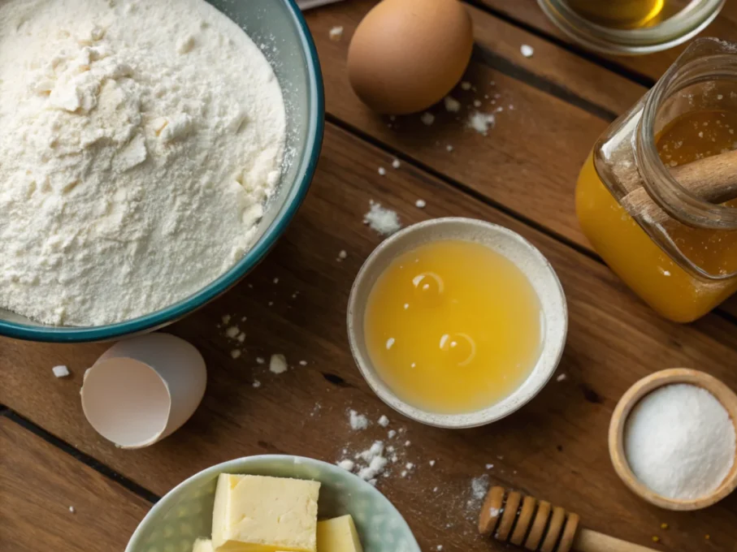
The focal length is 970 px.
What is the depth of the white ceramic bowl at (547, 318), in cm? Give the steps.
Endpoints: (346, 319), (568, 319)
Physical size ~ 9.5 cm
Size in the image = 568 - 346 = 222 px
Depth = focal length * physical size / size in the image = 970 * 9.5 / 222 = 41.5 cm
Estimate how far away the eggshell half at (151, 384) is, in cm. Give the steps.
Endpoints: (80, 390), (205, 390)
Physical size ~ 5.3 cm
Size in the image = 205 - 80 = 125 px
Depth = focal length * physical size / size in the image = 970 * 5.3 / 125 = 41.1 cm
